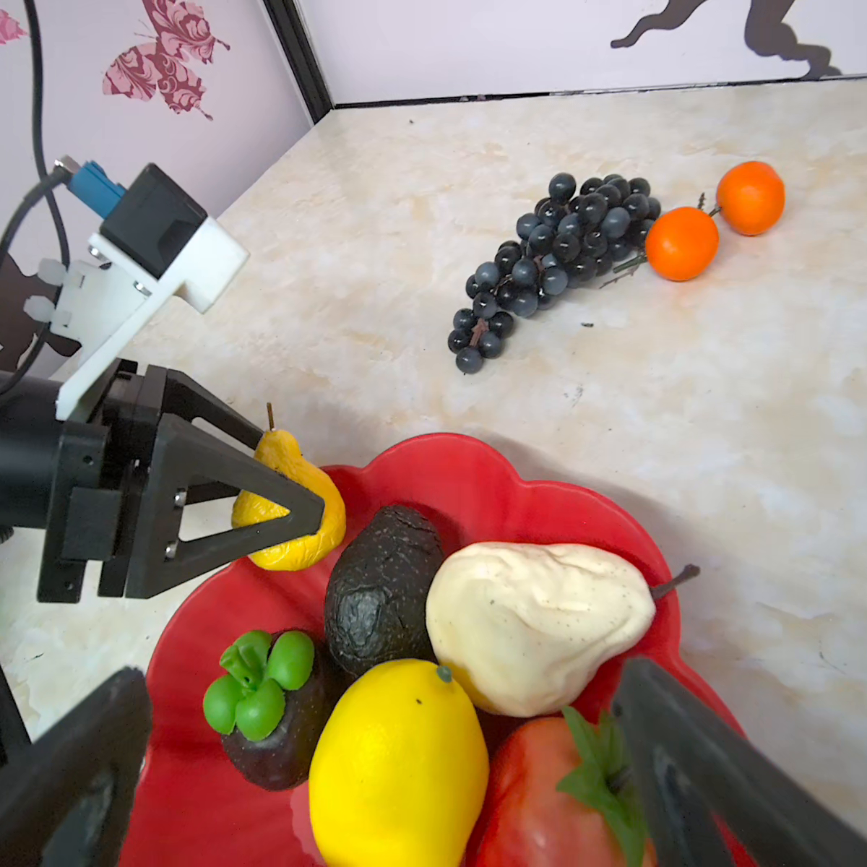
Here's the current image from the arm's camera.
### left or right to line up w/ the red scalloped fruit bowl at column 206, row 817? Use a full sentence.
In the photo, the red scalloped fruit bowl at column 206, row 817 is found to the left of the gripper.

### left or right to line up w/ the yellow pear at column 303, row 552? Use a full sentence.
In the photo, the yellow pear at column 303, row 552 is found to the left of the gripper.

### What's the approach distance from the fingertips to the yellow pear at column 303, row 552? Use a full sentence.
For the fingertips to be even with the yellow pear at column 303, row 552, the arm must advance 119mm.

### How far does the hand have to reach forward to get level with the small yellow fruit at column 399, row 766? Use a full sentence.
Looking down the gripper's axis, the fingertips are behind the small yellow fruit at column 399, row 766 by 37mm.

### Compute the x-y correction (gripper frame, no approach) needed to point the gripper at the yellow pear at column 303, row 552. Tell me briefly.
Go 41mm to the left and 71mm down.

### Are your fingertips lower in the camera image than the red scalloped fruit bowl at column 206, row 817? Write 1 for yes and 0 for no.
0.

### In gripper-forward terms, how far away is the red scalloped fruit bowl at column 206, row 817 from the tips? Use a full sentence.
The red scalloped fruit bowl at column 206, row 817 lies ahead of the gripper tips, along the gripper axis, by 60mm.

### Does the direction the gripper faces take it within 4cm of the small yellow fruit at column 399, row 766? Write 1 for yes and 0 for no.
0

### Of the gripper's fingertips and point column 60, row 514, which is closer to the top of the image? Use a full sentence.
Point column 60, row 514 is closer to the top edge than the gripper's fingertips.

